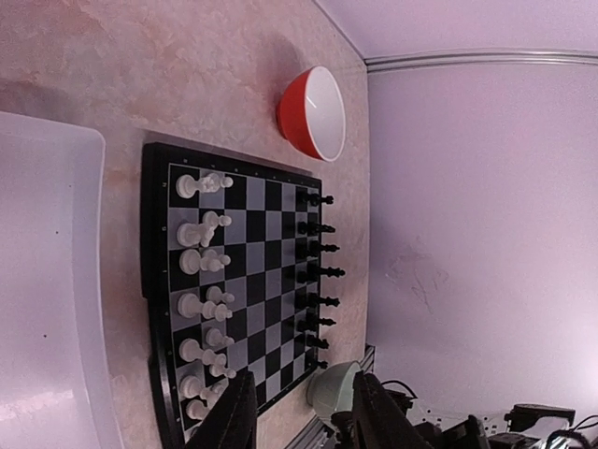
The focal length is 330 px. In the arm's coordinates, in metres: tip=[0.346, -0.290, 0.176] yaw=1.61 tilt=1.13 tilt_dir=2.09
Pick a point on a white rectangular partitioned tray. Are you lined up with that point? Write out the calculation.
White rectangular partitioned tray: pixel (54, 392)
Spot straight below the gripper: (89, 315)
Error right in the image ~ -0.025 m
Error up in the image ~ -0.053 m
Image right, in the arm's axes = (cos(yaw), sin(yaw)) = (cos(1.61), sin(1.61)) = (-0.039, 0.999)
Image up, in the arm's axes = (-sin(yaw), cos(yaw)) = (-0.999, -0.039)
Move = error right * image right + error up * image up = -0.025 * (-0.039, 0.999) + (-0.053) * (-0.999, -0.039) = (0.054, -0.023) m
Goal = tip + move = (0.346, -0.290) + (0.054, -0.023) = (0.400, -0.313) m
Distance to move = sqrt(0.054**2 + (-0.023)**2) = 0.059 m
Lined up (within 0.02 m)? 0.059 >= 0.02, so no
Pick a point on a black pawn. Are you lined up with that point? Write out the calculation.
Black pawn: pixel (312, 340)
Spot straight below the gripper: (89, 315)
Error right in the image ~ 0.307 m
Error up in the image ~ -0.116 m
Image right, in the arm's axes = (cos(yaw), sin(yaw)) = (cos(1.61), sin(1.61)) = (-0.039, 0.999)
Image up, in the arm's axes = (-sin(yaw), cos(yaw)) = (-0.999, -0.039)
Move = error right * image right + error up * image up = 0.307 * (-0.039, 0.999) + (-0.116) * (-0.999, -0.039) = (0.104, 0.311) m
Goal = tip + move = (0.346, -0.290) + (0.104, 0.311) = (0.450, 0.021) m
Distance to move = sqrt(0.104**2 + 0.311**2) = 0.328 m
Lined up (within 0.02 m)? 0.328 >= 0.02, so no
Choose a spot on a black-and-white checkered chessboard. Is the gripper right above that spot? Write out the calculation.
Black-and-white checkered chessboard: pixel (263, 240)
Spot straight below the gripper: (89, 315)
Error right in the image ~ 0.198 m
Error up in the image ~ 0.030 m
Image right, in the arm's axes = (cos(yaw), sin(yaw)) = (cos(1.61), sin(1.61)) = (-0.039, 0.999)
Image up, in the arm's axes = (-sin(yaw), cos(yaw)) = (-0.999, -0.039)
Move = error right * image right + error up * image up = 0.198 * (-0.039, 0.999) + 0.030 * (-0.999, -0.039) = (-0.038, 0.197) m
Goal = tip + move = (0.346, -0.290) + (-0.038, 0.197) = (0.308, -0.093) m
Distance to move = sqrt((-0.038)**2 + 0.197**2) = 0.201 m
Lined up (within 0.02 m)? 0.201 >= 0.02, so no
